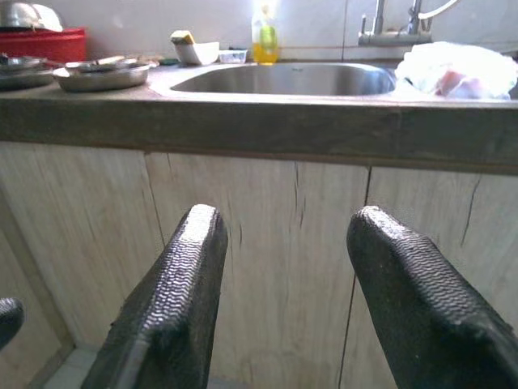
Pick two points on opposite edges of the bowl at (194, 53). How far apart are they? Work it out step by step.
Physical span ≈ 11.5 cm
Endpoints: (177, 55), (219, 52)
Span in the image = √((219 − 177)² + (55 − 52)²) = 42 px
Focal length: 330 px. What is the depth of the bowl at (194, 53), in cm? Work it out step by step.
Distance from the camera = focal length × physical span ÷ span in the image = 330 × 11.5 ÷ 42 = 90.4 cm
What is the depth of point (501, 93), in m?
0.533
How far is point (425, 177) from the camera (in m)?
0.467
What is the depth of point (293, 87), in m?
0.933
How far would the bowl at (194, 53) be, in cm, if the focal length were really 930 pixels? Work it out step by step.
Distance from the camera = focal length × physical span ÷ span in the image = 930 × 11.5 ÷ 42 = 254.6 cm
